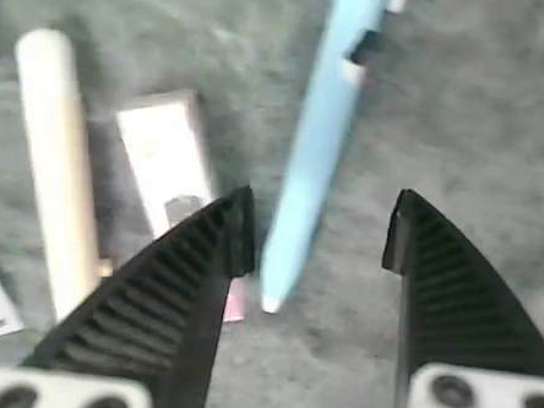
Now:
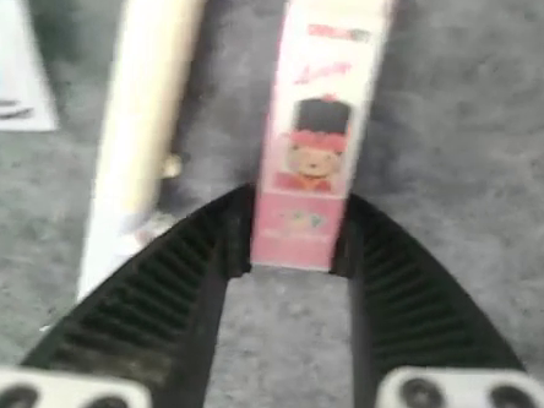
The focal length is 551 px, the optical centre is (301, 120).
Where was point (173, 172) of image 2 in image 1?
[102, 271]
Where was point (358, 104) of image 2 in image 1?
[197, 192]
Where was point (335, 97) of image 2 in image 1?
[180, 191]
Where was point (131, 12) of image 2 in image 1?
[34, 170]
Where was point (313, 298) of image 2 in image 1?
[245, 343]
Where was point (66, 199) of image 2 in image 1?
[39, 310]
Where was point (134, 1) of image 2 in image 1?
[33, 163]
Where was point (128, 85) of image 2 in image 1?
[46, 219]
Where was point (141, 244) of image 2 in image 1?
hidden
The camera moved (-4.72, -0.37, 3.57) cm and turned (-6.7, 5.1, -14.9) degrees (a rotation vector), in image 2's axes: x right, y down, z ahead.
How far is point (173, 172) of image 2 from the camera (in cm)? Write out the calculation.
Match in image 1: (102, 271)
Lens distortion: small
Without the rotation = (102, 271) rotated by (6.7, -5.1, 14.9) degrees = (25, 146)
Shift in x = 25 - 173 = -148 px
Pixels from centre = 25 - 301 = -276 px
Depth = (focal length * move right - pixels from centre * move ahead) / shift = (551 * (-4.72) - (-276) * 3.57) / (-148) = (-2600.72 - (-985.32)) / (-148) = -1615.4 / (-148) = 10.9 cm
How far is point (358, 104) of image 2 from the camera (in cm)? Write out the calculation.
Match in image 1: (197, 192)
Lens distortion: small
Without the rotation = (197, 192) rotated by (6.7, -5.1, 14.9) degrees = (139, 93)
Shift in x = 139 - 358 = -219 px
Pixels from centre = 139 - 301 = -162 px
Depth = (focal length * move right - pixels from centre * move ahead) / shift = (551 * (-4.72) - (-162) * 3.57) / (-219) = (-2600.72 - (-578.34)) / (-219) = -2022.38 / (-219) = 9.2 cm
